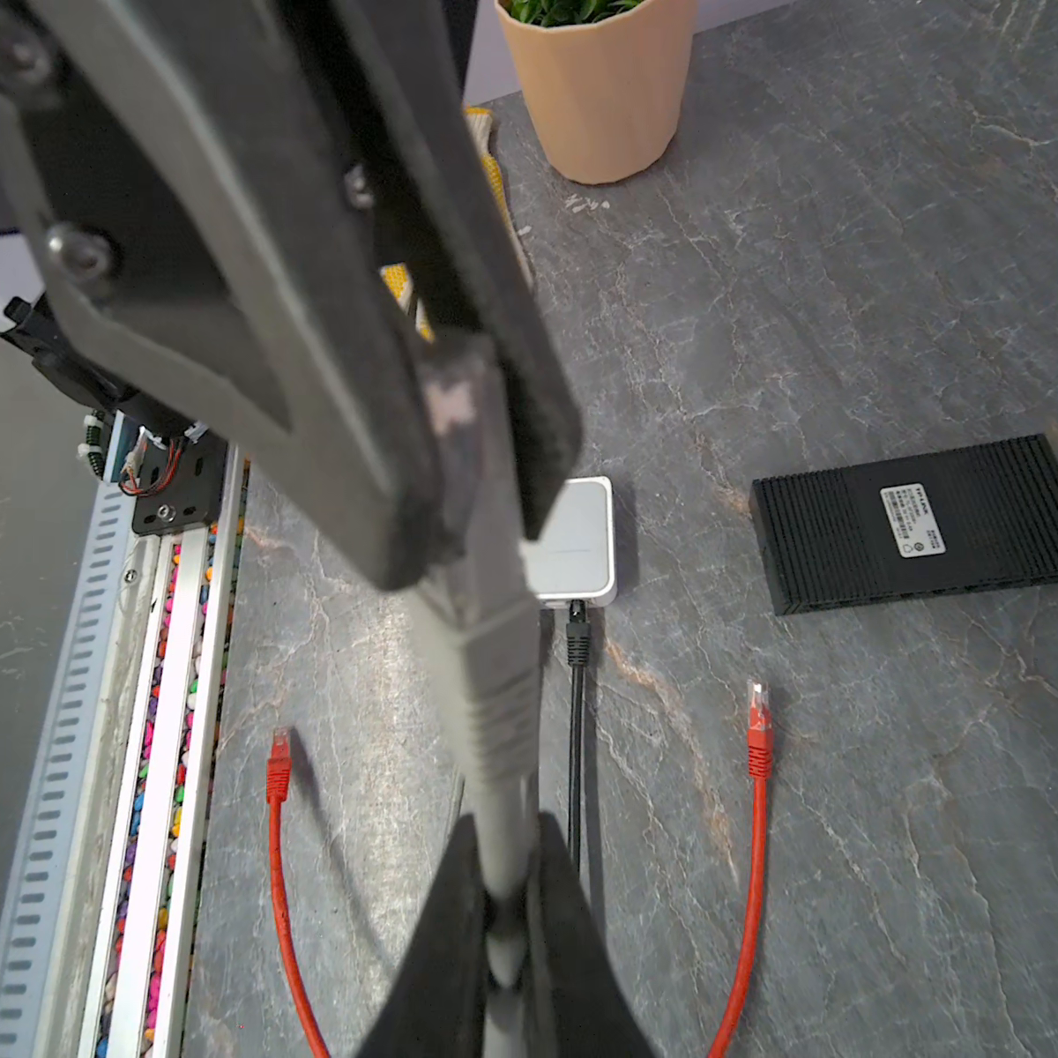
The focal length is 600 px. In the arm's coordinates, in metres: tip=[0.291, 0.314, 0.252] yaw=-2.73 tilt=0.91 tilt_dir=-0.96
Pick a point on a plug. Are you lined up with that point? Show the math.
Plug: at (481, 659)
Spot straight below the gripper: (604, 807)
Gap right in the image: about 0.011 m (measured in the arm's xy plane; from this camera angle, the point appears left of the landing spot)
Gap up in the image: about 0.019 m
Image right, in the arm's axes = (cos(yaw), sin(yaw)) = (cos(-2.73), sin(-2.73)) = (-0.916, -0.400)
Image up, in the arm's axes = (-sin(yaw), cos(yaw)) = (0.400, -0.916)
Move = gap right * image right + gap up * image up = 0.011 * (-0.916, -0.400) + 0.019 * (0.400, -0.916) = (-0.002, -0.022) m
New position = tip + move = (0.291, 0.314) + (-0.002, -0.022) = (0.289, 0.292) m
Distance to move = sqrt((-0.002)^2 + (-0.022)^2) = 0.022 m
Lined up (within 0.02 m)? 0.022 >= 0.02, so no
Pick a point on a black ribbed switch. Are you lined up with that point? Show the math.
Black ribbed switch: at (927, 523)
Spot straight below the gripper: (604, 807)
Gap right in the image: about 0.173 m
Gap up in the image: about 0.123 m
Image right, in the arm's axes = (cos(yaw), sin(yaw)) = (cos(-2.73), sin(-2.73)) = (-0.916, -0.400)
Image up, in the arm's axes = (-sin(yaw), cos(yaw)) = (0.400, -0.916)
Move = gap right * image right + gap up * image up = 0.173 * (-0.916, -0.400) + 0.123 * (0.400, -0.916) = (-0.109, -0.182) m
New position = tip + move = (0.291, 0.314) + (-0.109, -0.182) = (0.182, 0.132) m
Distance to move = sqrt((-0.109)^2 + (-0.182)^2) = 0.212 m
Lined up (within 0.02 m)? 0.212 >= 0.02, so no
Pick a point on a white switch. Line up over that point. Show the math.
White switch: at (579, 540)
Spot straight below the gripper: (604, 807)
Gap right in the image: about -0.003 m
Gap up in the image: about 0.132 m
Image right, in the arm's axes = (cos(yaw), sin(yaw)) = (cos(-2.73), sin(-2.73)) = (-0.916, -0.400)
Image up, in the arm's axes = (-sin(yaw), cos(yaw)) = (0.400, -0.916)
Move = gap right * image right + gap up * image up = -0.003 * (-0.916, -0.400) + 0.132 * (0.400, -0.916) = (0.056, -0.120) m
New position = tip + move = (0.291, 0.314) + (0.056, -0.120) = (0.347, 0.194) m
Distance to move = sqrt(0.056^2 + (-0.120)^2) = 0.132 m
Lined up before moving (within 0.02 m)? 0.132 >= 0.02, so no
